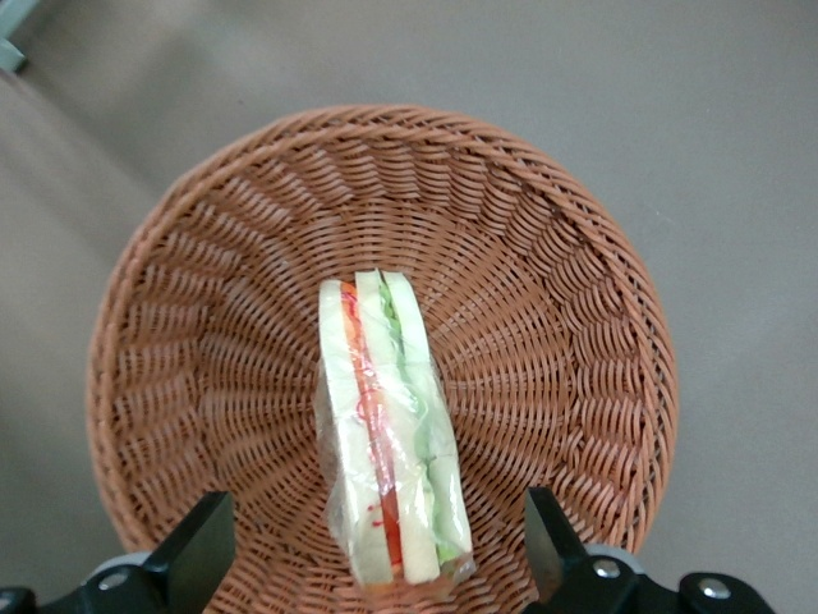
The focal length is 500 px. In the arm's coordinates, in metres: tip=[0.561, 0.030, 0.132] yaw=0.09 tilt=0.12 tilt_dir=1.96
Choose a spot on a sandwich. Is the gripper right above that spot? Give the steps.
Sandwich: at (384, 435)
Going straight down, the gripper lands at: (385, 438)
Offset right in the image ≈ -0.001 m
Offset up in the image ≈ 0.001 m
Image right, in the arm's axes = (cos(yaw), sin(yaw)) = (cos(0.09), sin(0.09)) = (0.996, 0.090)
Image up, in the arm's axes = (-sin(yaw), cos(yaw)) = (-0.090, 0.996)
Move = offset right * image right + offset up * image up = -0.001 * (0.996, 0.090) + 0.001 * (-0.090, 0.996) = (-0.001, 0.001) m
Target = tip + move = (0.561, 0.030) + (-0.001, 0.001) = (0.560, 0.031) m
Distance to move = sqrt((-0.001)^2 + 0.001^2) = 0.001 m
Lined up (within 0.02 m)? 0.001 < 0.02, so yes
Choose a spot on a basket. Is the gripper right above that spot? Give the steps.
Basket: at (550, 307)
Going straight down, the gripper lands at: (385, 438)
Offset right in the image ≈ 0.087 m
Offset up in the image ≈ 0.049 m
Image right, in the arm's axes = (cos(yaw), sin(yaw)) = (cos(0.09), sin(0.09)) = (0.996, 0.090)
Image up, in the arm's axes = (-sin(yaw), cos(yaw)) = (-0.090, 0.996)
Move = offset right * image right + offset up * image up = 0.087 * (0.996, 0.090) + 0.049 * (-0.090, 0.996) = (0.082, 0.057) m
Target = tip + move = (0.561, 0.030) + (0.082, 0.057) = (0.643, 0.087) m
Distance to move = sqrt(0.082^2 + 0.057^2) = 0.100 m
Lined up (within 0.02 m)? 0.100 >= 0.02, so no
